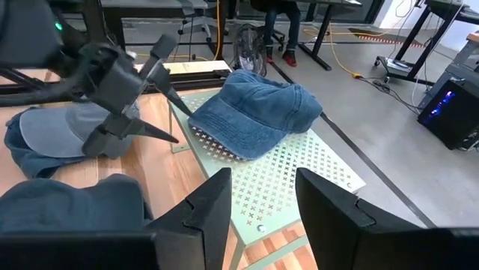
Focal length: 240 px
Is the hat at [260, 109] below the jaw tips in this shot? no
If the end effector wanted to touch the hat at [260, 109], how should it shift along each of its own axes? right by 1.6 centimetres, down by 4.9 centimetres, forward by 30.6 centimetres
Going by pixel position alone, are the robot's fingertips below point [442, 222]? no
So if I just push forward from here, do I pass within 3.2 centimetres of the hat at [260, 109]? no
